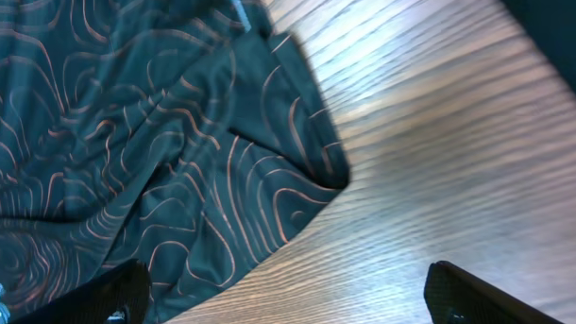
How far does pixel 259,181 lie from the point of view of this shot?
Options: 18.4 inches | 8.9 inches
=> 8.9 inches
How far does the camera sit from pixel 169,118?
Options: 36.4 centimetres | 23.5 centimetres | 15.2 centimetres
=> 23.5 centimetres
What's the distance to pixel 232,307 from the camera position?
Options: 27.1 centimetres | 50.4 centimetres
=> 27.1 centimetres
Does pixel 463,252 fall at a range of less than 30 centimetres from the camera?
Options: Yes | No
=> Yes
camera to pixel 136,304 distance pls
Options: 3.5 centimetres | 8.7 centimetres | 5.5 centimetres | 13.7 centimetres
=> 8.7 centimetres
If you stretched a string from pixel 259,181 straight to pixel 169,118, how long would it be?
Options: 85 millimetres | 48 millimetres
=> 85 millimetres
